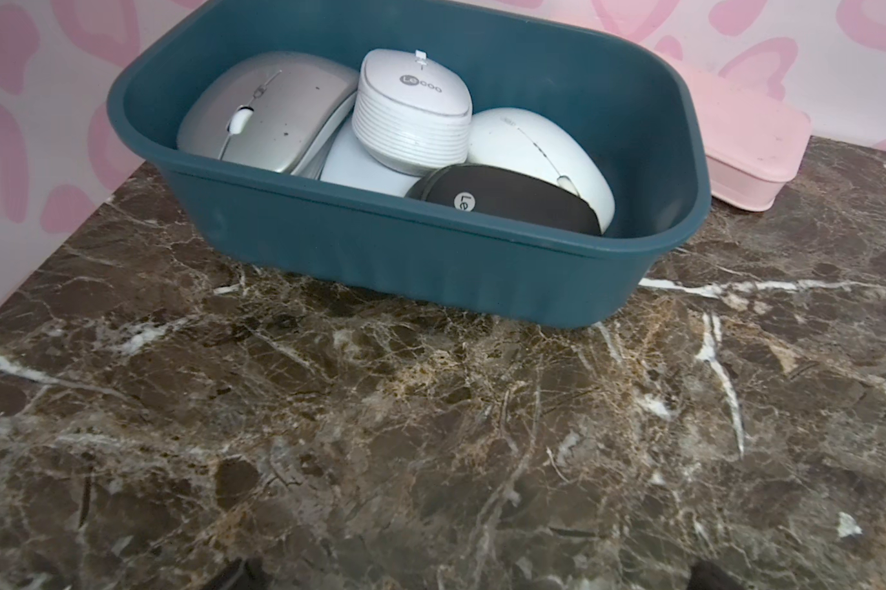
What's the overall length of the storage box near (x=392, y=244)? Answer in millimetres. No need to be exact. Answer: Somewhere around 233 millimeters.
Can you tell me which is farther away, the storage box near (x=392, y=244) or the silver mouse near (x=272, y=110)? Answer: That's the silver mouse.
Along the viewing direction, how far away is the white mouse near (x=516, y=139)? Answer in millimetres. No need to be exact. Answer: It's about 238 millimeters away.
